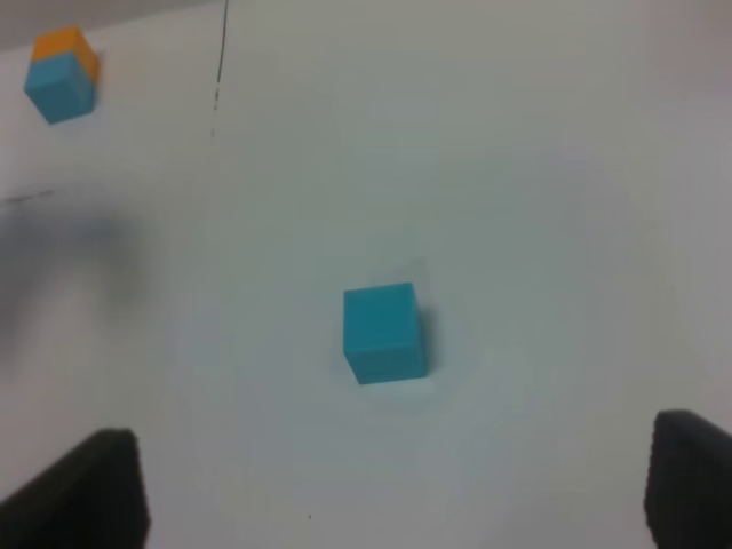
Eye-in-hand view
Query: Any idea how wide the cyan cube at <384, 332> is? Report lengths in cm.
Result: 4 centimetres.
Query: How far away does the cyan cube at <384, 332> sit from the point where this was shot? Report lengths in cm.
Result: 37 centimetres.
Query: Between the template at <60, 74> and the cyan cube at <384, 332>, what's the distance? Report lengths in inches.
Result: 15 inches.
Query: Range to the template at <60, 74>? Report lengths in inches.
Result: 23 inches.
